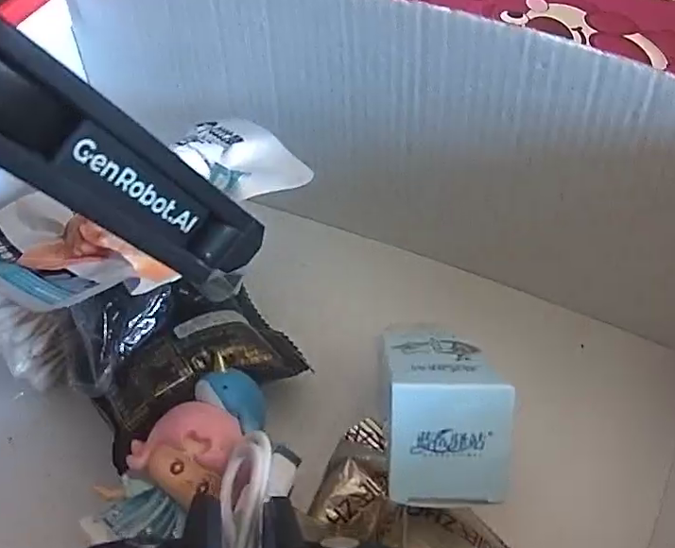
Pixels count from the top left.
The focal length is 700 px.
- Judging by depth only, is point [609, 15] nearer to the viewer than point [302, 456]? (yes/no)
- No.
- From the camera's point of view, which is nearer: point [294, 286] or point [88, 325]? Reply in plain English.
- Comparing point [294, 286] and point [88, 325], the smaller distance from the camera belongs to point [88, 325].
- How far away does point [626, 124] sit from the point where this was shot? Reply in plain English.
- The range from the camera to point [626, 124] is 197mm.
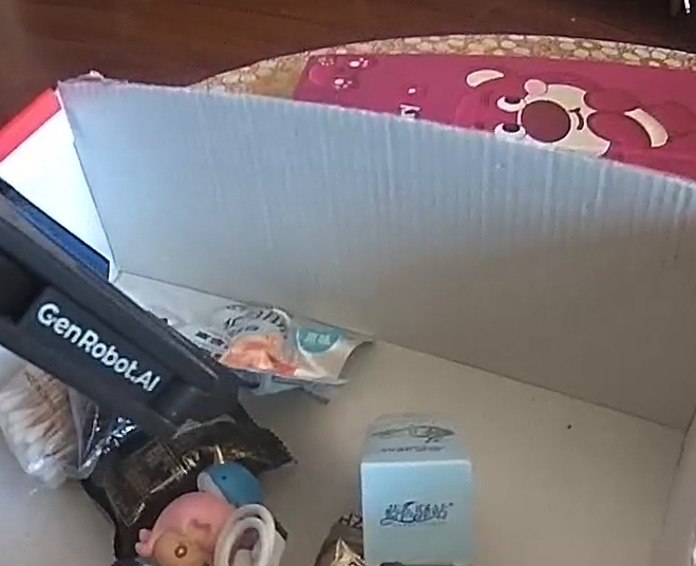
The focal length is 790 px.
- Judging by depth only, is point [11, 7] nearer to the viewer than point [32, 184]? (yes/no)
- No.
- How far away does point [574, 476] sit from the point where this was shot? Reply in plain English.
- The range from the camera to point [574, 476] is 276mm.
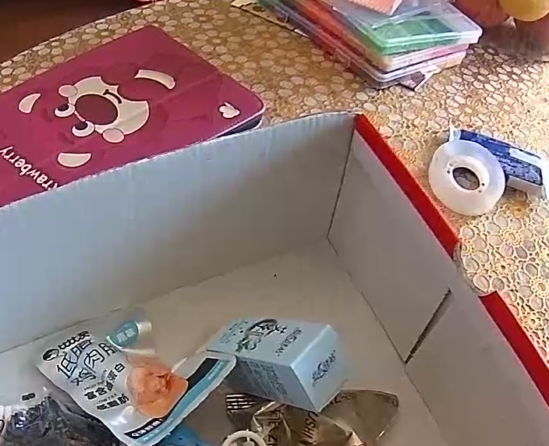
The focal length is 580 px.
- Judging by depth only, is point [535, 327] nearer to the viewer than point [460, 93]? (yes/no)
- Yes.
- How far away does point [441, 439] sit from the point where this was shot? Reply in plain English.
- The range from the camera to point [441, 439] is 309mm.
